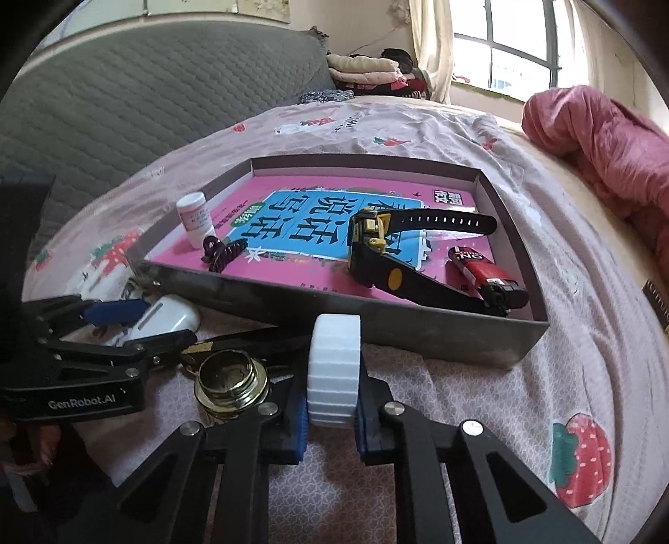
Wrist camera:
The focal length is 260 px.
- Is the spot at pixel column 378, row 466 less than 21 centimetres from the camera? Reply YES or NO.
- YES
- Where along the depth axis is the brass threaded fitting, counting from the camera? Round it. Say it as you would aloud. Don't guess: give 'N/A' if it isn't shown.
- ten centimetres
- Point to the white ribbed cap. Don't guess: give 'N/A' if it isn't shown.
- column 335, row 373
